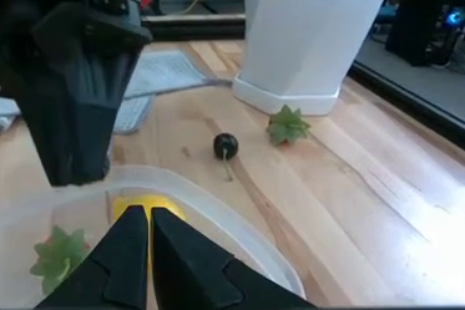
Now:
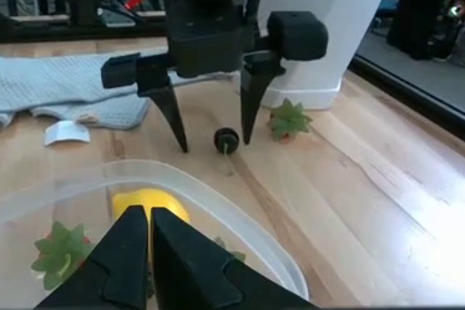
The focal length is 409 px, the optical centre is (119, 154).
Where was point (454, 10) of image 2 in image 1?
[452, 17]
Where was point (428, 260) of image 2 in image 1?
[426, 267]
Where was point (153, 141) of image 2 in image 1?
[153, 146]
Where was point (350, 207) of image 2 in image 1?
[349, 213]
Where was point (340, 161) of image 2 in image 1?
[339, 167]
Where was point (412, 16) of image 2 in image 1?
[410, 23]
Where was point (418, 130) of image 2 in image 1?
[416, 137]
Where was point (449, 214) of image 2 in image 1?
[447, 222]
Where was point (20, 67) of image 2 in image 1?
hidden
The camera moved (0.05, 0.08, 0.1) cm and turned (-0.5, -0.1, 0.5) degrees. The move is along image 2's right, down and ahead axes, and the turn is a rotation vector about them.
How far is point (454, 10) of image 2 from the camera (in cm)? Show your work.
Match in image 1: (452, 17)
Lens distortion: too large to triangulate
Estimated depth ≈ 294.0 cm
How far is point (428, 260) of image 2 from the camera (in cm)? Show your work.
Match in image 1: (426, 267)
Lens distortion: too large to triangulate
Estimated depth ≈ 27.6 cm
